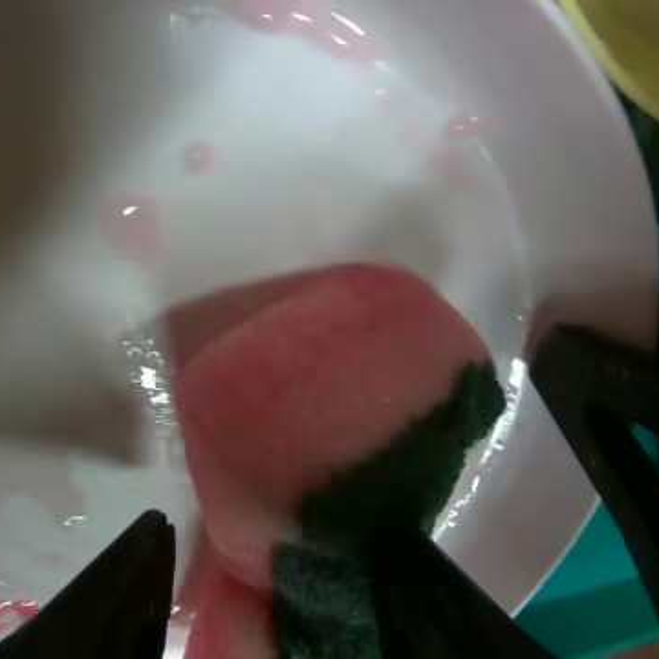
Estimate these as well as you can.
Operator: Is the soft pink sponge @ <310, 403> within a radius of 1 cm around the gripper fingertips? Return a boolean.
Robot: False
